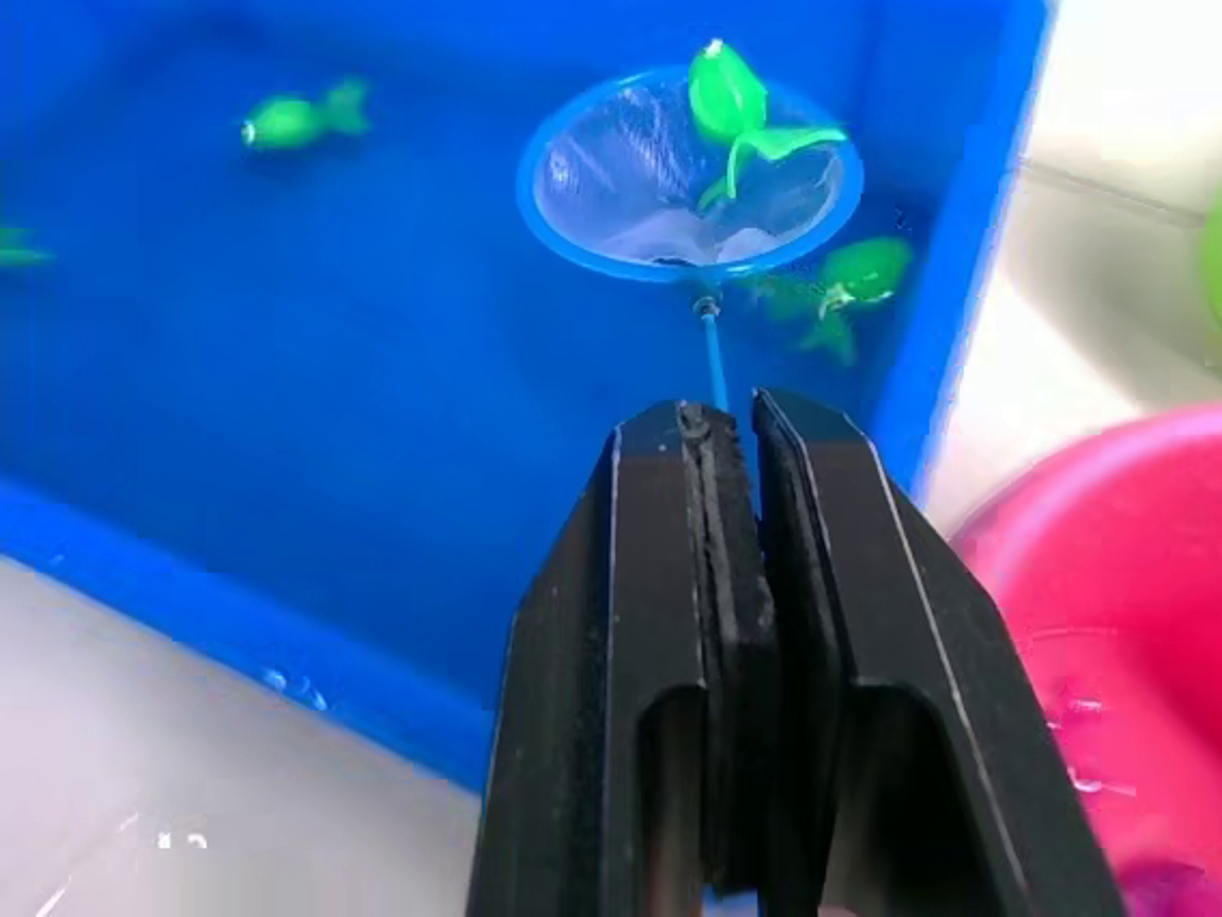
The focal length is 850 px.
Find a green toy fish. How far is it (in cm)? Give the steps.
Position in the image: (285, 121)
Edge pixels: (241, 132), (362, 105)
Apparent size = √((362 - 241)² + (132 - 105)²) = 124 px
Real size ≈ 3.6 cm
Depth = focal length · real size / apparent size = 850 · 3.6 / 124 = 24.7 cm
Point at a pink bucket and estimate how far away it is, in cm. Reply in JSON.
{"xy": [1208, 498], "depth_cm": 13.3}
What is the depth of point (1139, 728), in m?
0.163
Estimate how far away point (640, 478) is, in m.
0.069
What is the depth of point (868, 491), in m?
0.069
